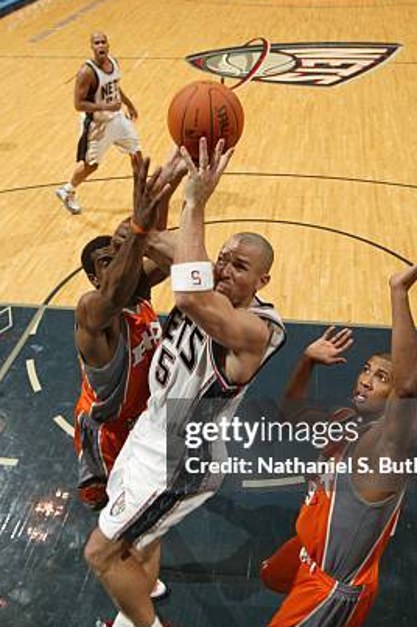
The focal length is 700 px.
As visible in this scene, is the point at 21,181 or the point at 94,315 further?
the point at 21,181

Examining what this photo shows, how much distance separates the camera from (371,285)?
221 inches

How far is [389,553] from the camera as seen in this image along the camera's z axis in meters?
3.50

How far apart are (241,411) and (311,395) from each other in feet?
1.70

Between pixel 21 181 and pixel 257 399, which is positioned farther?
pixel 21 181

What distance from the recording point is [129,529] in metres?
2.69

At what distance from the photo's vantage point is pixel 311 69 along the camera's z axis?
11.2m

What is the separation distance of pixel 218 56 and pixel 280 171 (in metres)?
5.06

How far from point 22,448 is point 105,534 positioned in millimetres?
1614

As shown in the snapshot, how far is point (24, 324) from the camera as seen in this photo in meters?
5.26

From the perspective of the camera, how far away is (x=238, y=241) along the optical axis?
2.59 m

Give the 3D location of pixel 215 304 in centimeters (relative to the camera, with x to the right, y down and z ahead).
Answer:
(2, -3, 232)

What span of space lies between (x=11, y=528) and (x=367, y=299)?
3086 millimetres

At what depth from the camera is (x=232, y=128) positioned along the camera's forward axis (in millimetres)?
3735

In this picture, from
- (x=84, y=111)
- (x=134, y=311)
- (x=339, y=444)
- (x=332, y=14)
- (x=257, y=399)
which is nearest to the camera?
(x=339, y=444)

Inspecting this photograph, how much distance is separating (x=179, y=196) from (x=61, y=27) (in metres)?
9.07

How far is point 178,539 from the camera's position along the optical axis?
141 inches

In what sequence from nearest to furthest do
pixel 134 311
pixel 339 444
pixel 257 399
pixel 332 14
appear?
pixel 339 444, pixel 134 311, pixel 257 399, pixel 332 14

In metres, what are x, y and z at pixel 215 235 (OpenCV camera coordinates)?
(0.06, -0.71, 6.40)

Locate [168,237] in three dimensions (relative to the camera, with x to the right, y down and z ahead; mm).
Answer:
(-157, -304, 2791)

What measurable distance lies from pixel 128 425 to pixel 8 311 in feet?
8.22

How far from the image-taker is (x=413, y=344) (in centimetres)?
217

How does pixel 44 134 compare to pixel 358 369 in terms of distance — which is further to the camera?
pixel 44 134
